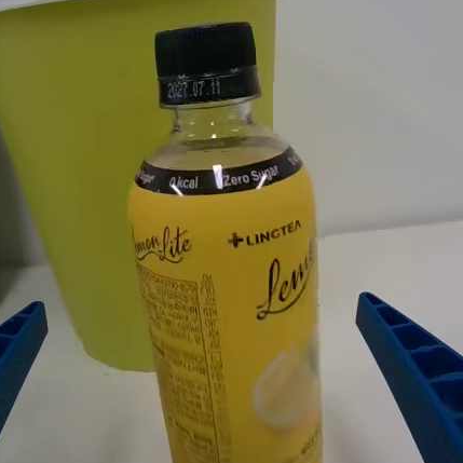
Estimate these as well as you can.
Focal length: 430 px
Query: Suppose the image is mirrored top-to-bottom; is the black cap @ (x=217, y=62) then positioned higher in it than the yellow bottle @ (x=225, y=234)?
Result: no
Query: If a gradient fades the image to black at its bottom edge, which of the black cap @ (x=217, y=62) or the yellow bottle @ (x=225, y=234) would be dimmed more?
Result: the yellow bottle
